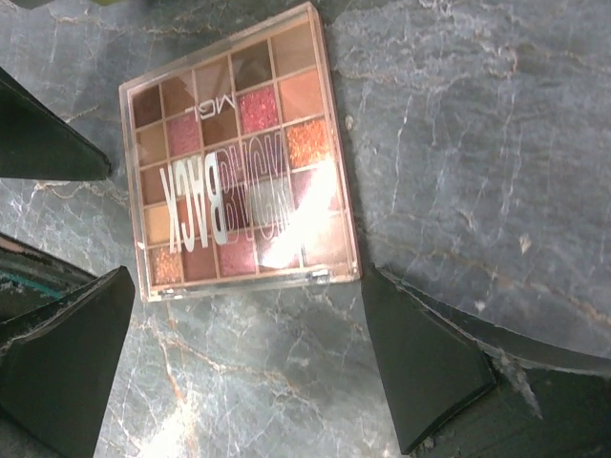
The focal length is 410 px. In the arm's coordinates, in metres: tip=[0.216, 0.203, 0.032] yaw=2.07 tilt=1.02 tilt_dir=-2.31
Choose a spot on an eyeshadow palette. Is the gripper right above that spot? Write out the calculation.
Eyeshadow palette: pixel (236, 164)
Spot straight below the gripper: (273, 273)
Offset right in the image: about -0.016 m
Offset up in the image: about 0.046 m
Image right, in the arm's axes = (cos(yaw), sin(yaw)) = (cos(2.07), sin(2.07)) = (-0.479, 0.878)
Image up, in the arm's axes = (-sin(yaw), cos(yaw)) = (-0.878, -0.479)
Move = offset right * image right + offset up * image up = -0.016 * (-0.479, 0.878) + 0.046 * (-0.878, -0.479) = (-0.033, -0.036) m
Goal = tip + move = (0.216, 0.203) + (-0.033, -0.036) = (0.183, 0.167) m
Distance to move = sqrt((-0.033)^2 + (-0.036)^2) = 0.049 m
Lined up (within 0.02 m)? 0.049 >= 0.02, so no
